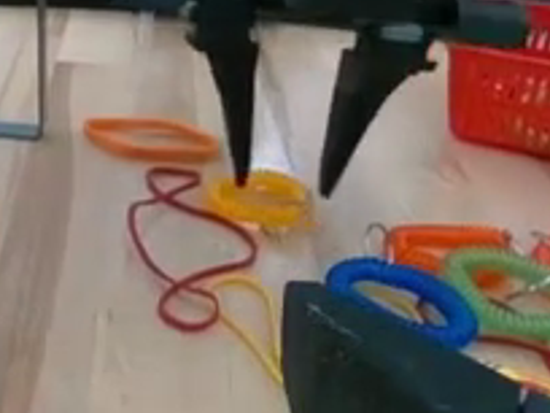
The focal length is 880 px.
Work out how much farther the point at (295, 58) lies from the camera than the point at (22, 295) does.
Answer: 276 millimetres.
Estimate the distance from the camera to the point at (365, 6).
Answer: 350 millimetres.
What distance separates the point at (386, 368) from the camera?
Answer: 85 millimetres.
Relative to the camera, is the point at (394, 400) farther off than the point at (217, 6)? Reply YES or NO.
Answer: NO.
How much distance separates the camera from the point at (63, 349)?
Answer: 330 millimetres.
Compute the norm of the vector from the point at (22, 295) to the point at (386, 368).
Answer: 293 millimetres.
